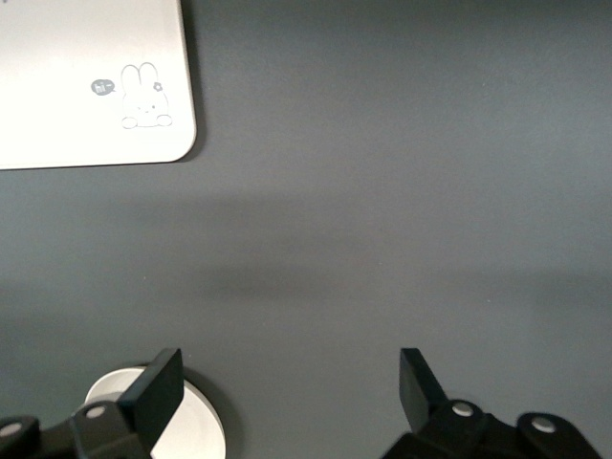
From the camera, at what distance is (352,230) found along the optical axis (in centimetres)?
38.1

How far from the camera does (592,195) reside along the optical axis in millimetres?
333

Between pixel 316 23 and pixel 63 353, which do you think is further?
pixel 63 353

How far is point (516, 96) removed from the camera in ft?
1.06

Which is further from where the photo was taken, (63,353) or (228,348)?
(63,353)

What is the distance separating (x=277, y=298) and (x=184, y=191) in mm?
157

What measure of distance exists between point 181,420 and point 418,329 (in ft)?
1.10

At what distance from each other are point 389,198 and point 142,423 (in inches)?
11.70

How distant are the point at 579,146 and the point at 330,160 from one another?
22.2cm

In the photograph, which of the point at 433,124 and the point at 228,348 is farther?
the point at 228,348

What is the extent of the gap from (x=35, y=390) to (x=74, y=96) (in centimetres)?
42.2

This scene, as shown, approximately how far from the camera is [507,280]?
0.37 m

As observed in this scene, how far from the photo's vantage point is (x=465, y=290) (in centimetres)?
37.8

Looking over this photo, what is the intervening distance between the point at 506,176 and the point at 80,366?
22.41 inches

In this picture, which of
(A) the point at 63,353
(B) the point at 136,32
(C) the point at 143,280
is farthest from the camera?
(A) the point at 63,353

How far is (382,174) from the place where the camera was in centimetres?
36.1

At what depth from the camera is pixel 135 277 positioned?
0.44m

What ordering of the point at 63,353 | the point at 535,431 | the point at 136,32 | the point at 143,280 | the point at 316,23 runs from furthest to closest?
the point at 63,353 > the point at 143,280 > the point at 136,32 > the point at 316,23 > the point at 535,431

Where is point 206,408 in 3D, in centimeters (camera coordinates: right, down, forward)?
(-12.6, 21.9, 45.2)

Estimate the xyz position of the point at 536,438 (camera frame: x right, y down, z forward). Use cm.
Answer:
(5.7, 5.2, 9.1)

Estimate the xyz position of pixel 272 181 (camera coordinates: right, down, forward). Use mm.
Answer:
(-37, -51, 382)

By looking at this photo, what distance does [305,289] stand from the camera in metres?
0.41

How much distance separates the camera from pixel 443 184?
0.35 metres
